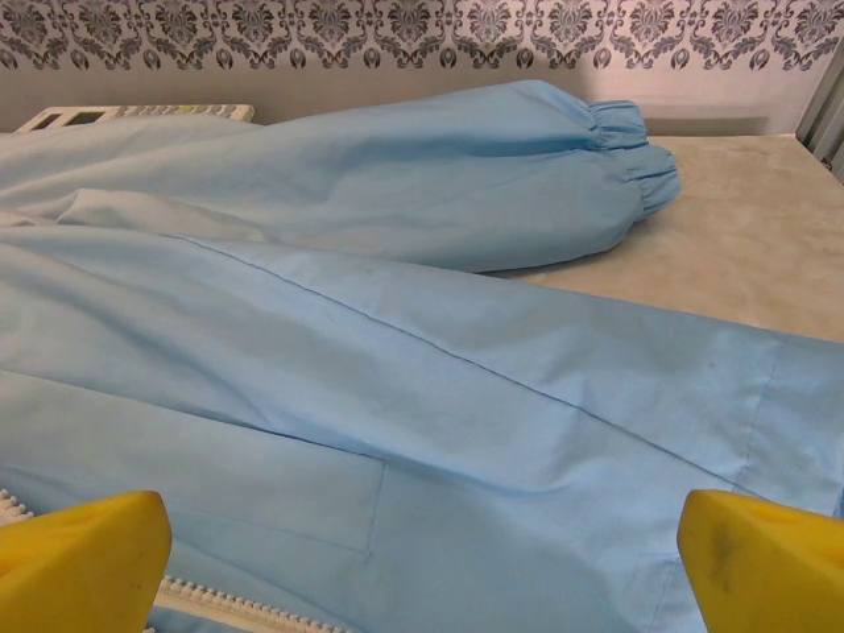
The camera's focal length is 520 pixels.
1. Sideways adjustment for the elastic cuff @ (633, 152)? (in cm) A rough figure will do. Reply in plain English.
I need to move sideways to line up with the elastic cuff @ (633, 152), and the move is 12 cm right.
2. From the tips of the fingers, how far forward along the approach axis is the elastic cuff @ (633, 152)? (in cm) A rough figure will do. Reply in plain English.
Looking down the gripper's axis, the fingertips are behind the elastic cuff @ (633, 152) by 24 cm.
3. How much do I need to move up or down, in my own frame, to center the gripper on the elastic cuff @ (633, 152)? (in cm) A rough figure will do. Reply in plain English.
In the wrist camera image, the vertical offset of the elastic cuff @ (633, 152) from the gripper's pointing line is 3 cm up.
